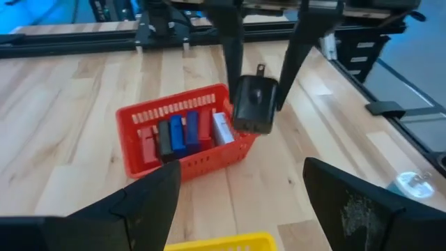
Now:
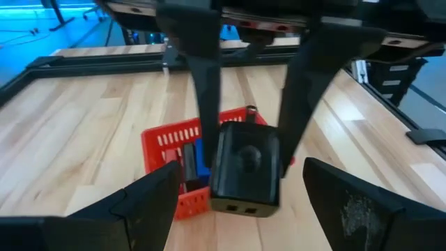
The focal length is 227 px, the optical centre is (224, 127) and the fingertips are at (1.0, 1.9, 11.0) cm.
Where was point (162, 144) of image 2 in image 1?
[137, 122]
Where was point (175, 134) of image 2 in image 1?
[150, 112]
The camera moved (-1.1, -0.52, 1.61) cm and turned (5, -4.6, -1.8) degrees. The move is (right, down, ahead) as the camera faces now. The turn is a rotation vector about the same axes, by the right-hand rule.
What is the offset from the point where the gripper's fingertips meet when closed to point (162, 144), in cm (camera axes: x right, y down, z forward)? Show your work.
Match in image 1: (137, 122)
Lens distortion: small
Corrected for the turn = (137, 122) rotated by (-5, 4.6, 1.8) degrees = (157, 139)
Shift in x = 157 - 162 = -5 px, too small to triangulate
Depth ≈ 29.1 cm
Right of the camera = (x - centre x) · depth / focal length = (162 - 224) · 29.1 / 227 = -7.9 cm
Down from the camera = (y - centre y) · depth / focal length = (144 - 127) · 29.1 / 227 = 2.2 cm
From the fingertips = (right, down, depth) - fingertips = (-7.9, 2.2, 29.1) - (1.0, 1.9, 11.0) = (-8.9, 0.3, 18.1) cm
If I closed now, would that point be between the fingertips? no
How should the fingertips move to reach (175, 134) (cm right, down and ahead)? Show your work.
Match in image 1: (150, 112)
Lens distortion: small
Corrected for the turn = (150, 112) rotated by (-5, 4.6, 1.8) degrees = (170, 130)
Shift in x = 170 - 175 = -5 px, too small to triangulate
Depth ≈ 29.4 cm
Right of the camera = (x - centre x) · depth / focal length = (175 - 224) · 29.4 / 227 = -6.3 cm
Down from the camera = (y - centre y) · depth / focal length = (134 - 127) · 29.4 / 227 = 0.9 cm
From the fingertips = (right, down, depth) - fingertips = (-6.3, 0.9, 29.4) - (1.0, 1.9, 11.0) = (-7.3, -1.0, 18.4) cm
If I closed now, would that point be between the fingertips? no
